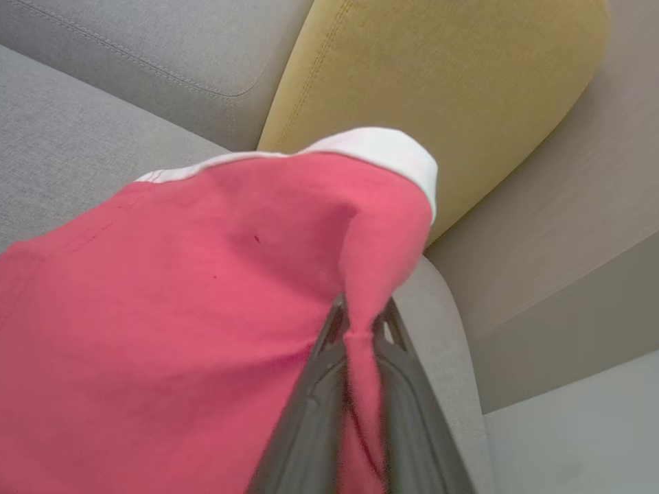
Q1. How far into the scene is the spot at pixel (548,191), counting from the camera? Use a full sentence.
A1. In camera coordinates, the spot at pixel (548,191) has a depth of 40.3 centimeters.

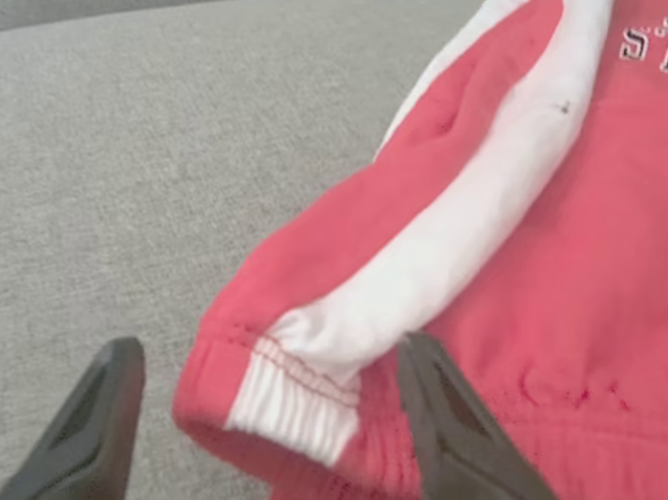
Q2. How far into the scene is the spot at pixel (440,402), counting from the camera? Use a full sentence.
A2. In camera coordinates, the spot at pixel (440,402) has a depth of 8.8 centimeters.

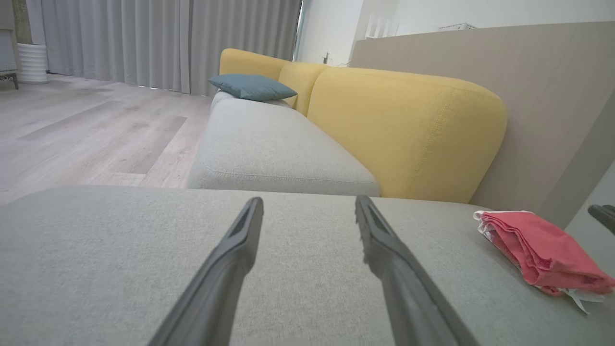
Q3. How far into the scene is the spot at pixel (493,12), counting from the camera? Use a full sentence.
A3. In camera coordinates, the spot at pixel (493,12) has a depth of 103.9 centimeters.

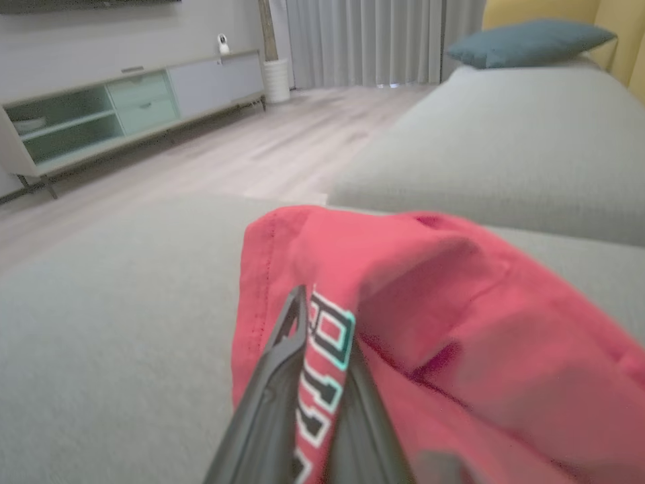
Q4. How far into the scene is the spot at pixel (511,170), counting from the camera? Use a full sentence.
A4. In camera coordinates, the spot at pixel (511,170) has a depth of 49.3 centimeters.

